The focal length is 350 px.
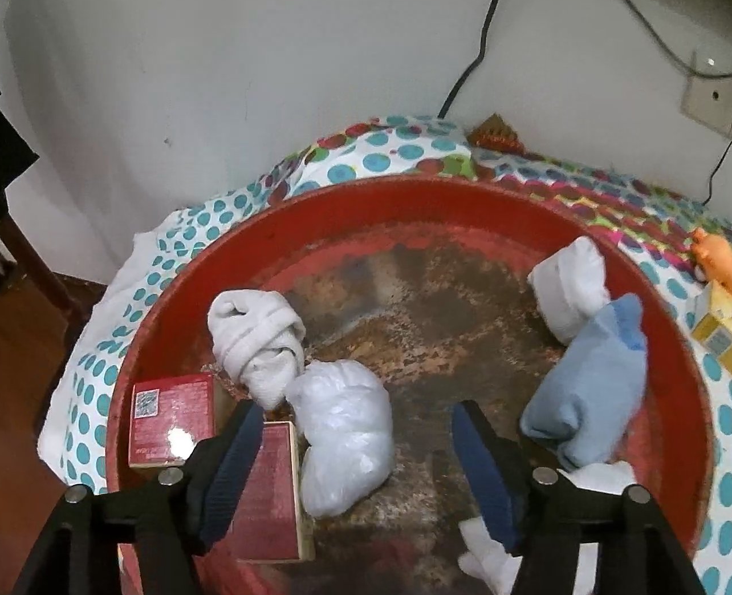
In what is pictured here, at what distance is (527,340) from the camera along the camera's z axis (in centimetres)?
19.7

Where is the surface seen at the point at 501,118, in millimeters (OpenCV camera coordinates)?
(155, -205, 343)

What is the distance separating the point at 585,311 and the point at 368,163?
0.22 metres

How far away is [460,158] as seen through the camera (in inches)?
12.00

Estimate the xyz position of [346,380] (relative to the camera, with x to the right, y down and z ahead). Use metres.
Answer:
(-0.009, 0.037, 0.151)

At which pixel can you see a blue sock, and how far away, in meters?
(592, 390), 0.120 meters

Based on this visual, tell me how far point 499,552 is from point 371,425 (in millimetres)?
73

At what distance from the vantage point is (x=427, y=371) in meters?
0.19

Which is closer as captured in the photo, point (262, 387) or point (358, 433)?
point (358, 433)

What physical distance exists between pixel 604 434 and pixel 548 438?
0.104 ft

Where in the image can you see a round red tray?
(698, 436)

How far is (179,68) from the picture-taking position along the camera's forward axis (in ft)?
1.25

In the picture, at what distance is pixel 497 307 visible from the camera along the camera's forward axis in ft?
0.70

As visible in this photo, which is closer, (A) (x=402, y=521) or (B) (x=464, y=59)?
(A) (x=402, y=521)

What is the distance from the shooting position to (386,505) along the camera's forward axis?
142 mm

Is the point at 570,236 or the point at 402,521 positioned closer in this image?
the point at 402,521

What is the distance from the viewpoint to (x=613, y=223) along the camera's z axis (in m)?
0.27

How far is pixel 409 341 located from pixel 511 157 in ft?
0.88

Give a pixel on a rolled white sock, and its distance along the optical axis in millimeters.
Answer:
[256,339], 171 millimeters

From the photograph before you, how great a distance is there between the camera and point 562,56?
0.27 metres
